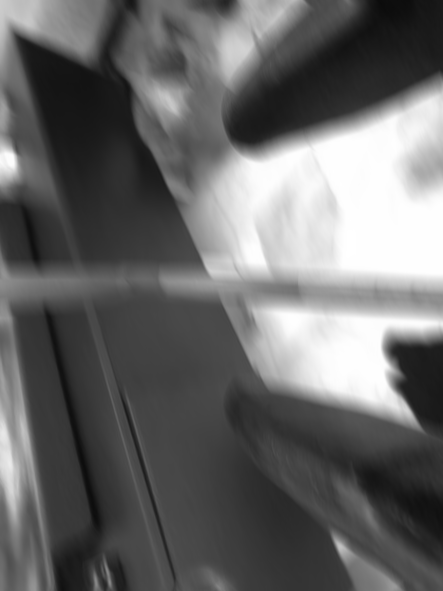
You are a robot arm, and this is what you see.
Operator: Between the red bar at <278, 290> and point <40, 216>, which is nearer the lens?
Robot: red bar at <278, 290>
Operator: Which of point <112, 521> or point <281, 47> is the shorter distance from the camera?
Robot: point <281, 47>
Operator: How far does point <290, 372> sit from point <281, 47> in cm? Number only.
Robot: 98.6
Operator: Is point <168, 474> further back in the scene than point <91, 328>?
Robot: no
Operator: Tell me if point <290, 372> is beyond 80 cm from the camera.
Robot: yes
